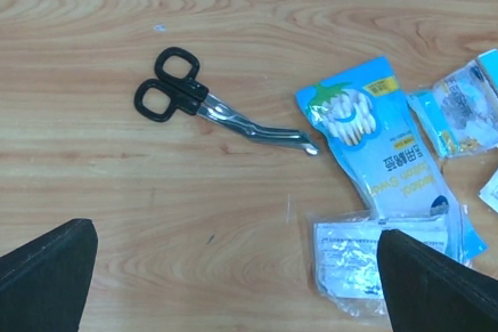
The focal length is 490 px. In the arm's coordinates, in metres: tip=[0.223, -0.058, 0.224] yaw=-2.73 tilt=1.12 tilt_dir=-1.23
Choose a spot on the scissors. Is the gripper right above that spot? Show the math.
Scissors: pixel (189, 95)
Where the gripper would land: (194, 270)
Gap right in the picture ≈ -0.009 m
Gap up in the picture ≈ 0.132 m
Picture right, in the arm's axes = (cos(yaw), sin(yaw)) = (cos(-2.73), sin(-2.73)) = (-0.916, -0.400)
Picture up, in the arm's axes = (-sin(yaw), cos(yaw)) = (0.400, -0.916)
Move = gap right · picture right + gap up · picture up = -0.009 · (-0.916, -0.400) + 0.132 · (0.400, -0.916) = (0.061, -0.117) m
Target = tip + move = (0.223, -0.058) + (0.061, -0.117) = (0.284, -0.175) m
Length of the move = √(0.061² + (-0.117)²) = 0.132 m
Lined up (within 0.02 m)? 0.132 ≥ 0.02, so no
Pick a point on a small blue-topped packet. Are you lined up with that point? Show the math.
Small blue-topped packet: pixel (474, 111)
Where the gripper would land: (194, 270)
Gap right in the picture ≈ 0.222 m
Gap up in the picture ≈ 0.130 m
Picture right, in the arm's axes = (cos(yaw), sin(yaw)) = (cos(-2.73), sin(-2.73)) = (-0.916, -0.400)
Picture up, in the arm's axes = (-sin(yaw), cos(yaw)) = (0.400, -0.916)
Move = gap right · picture right + gap up · picture up = 0.222 · (-0.916, -0.400) + 0.130 · (0.400, -0.916) = (-0.151, -0.208) m
Target = tip + move = (0.223, -0.058) + (-0.151, -0.208) = (0.072, -0.266) m
Length of the move = √((-0.151)² + (-0.208)²) = 0.257 m
Lined up (within 0.02 m)? 0.257 ≥ 0.02, so no
